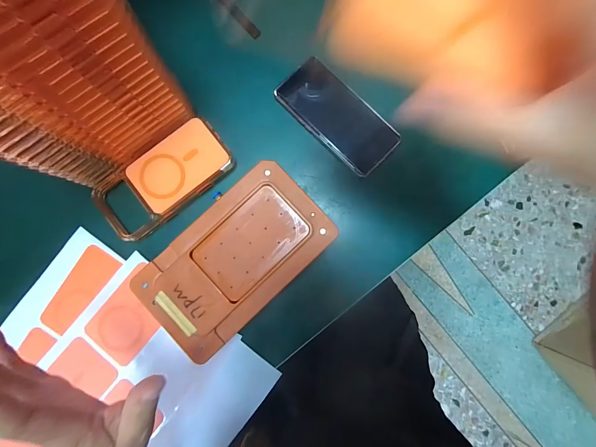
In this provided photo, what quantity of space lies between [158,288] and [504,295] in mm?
1250

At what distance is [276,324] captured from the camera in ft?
1.244

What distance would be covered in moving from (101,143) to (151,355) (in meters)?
0.248

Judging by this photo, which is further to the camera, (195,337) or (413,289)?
(413,289)

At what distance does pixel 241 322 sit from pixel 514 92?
289mm

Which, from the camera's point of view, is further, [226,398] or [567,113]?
[226,398]

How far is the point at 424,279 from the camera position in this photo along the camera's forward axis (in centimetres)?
113.1

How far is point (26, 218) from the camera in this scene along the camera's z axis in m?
0.409

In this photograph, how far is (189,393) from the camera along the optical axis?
366mm

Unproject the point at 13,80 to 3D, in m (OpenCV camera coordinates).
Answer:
(-0.196, -0.099, 0.204)

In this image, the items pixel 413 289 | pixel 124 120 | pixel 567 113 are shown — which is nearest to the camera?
pixel 567 113

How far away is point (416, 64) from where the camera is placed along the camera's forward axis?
136 mm

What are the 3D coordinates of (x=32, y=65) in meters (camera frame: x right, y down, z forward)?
(-0.182, -0.109, 0.203)

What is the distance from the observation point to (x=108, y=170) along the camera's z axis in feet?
1.169

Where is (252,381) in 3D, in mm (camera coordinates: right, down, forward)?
(-55, 190, 367)

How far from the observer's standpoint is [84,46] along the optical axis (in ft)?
0.704

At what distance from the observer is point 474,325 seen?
1129 millimetres

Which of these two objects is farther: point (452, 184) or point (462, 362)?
point (462, 362)

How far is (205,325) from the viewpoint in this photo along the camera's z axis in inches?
12.02

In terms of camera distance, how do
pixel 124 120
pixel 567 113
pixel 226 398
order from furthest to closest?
pixel 226 398 > pixel 124 120 > pixel 567 113

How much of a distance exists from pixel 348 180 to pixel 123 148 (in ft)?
0.879

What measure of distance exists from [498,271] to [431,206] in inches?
37.99

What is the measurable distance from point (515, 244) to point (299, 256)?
3.797 ft
